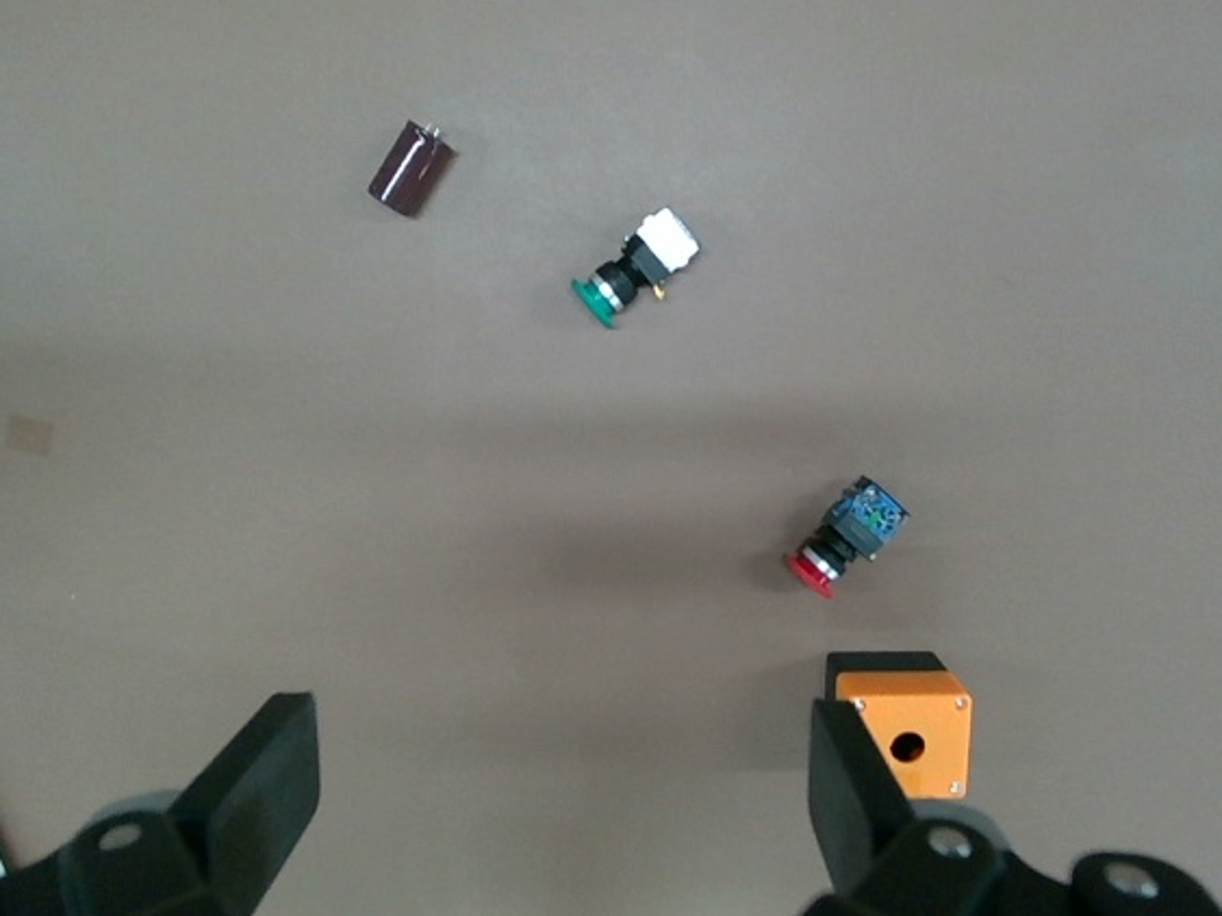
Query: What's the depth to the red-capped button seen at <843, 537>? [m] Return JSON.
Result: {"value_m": 0.541}
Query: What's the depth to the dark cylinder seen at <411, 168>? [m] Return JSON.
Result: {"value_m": 0.508}
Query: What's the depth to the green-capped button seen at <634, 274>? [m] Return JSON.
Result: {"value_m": 0.518}
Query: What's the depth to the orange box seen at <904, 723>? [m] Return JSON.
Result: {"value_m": 0.521}
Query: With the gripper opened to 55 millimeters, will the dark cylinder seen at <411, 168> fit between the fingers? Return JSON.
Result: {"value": true}
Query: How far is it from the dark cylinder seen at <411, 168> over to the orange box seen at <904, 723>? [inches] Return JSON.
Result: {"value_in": 18.0}
